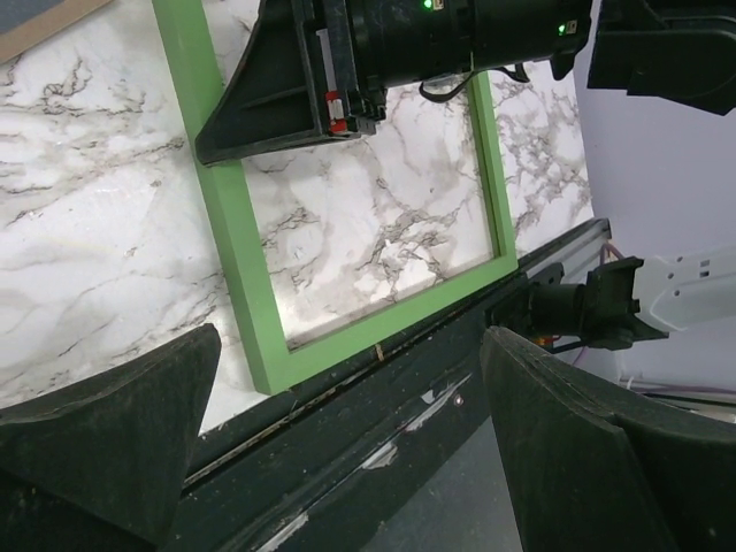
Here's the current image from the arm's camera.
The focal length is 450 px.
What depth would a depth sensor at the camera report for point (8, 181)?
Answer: Maybe 210 mm.
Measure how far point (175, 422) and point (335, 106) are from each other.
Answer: Best guess: 161 mm.
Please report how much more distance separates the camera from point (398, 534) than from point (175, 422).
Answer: Just about 273 mm.
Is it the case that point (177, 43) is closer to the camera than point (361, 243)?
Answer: yes
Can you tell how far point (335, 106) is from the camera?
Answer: Depth: 216 mm.
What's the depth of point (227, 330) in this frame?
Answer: About 285 mm.
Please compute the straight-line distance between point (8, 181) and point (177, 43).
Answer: Roughly 116 mm.
